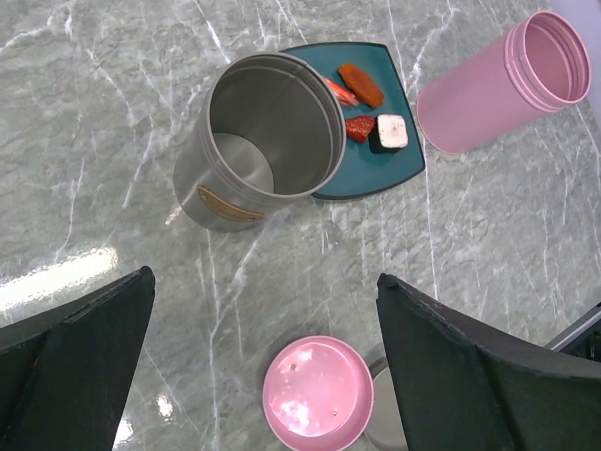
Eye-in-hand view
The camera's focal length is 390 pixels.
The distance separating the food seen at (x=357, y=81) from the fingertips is 38.9 cm.
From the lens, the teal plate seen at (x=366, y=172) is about 46.2 cm away.
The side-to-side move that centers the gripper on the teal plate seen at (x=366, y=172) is 10.5 cm to the right.
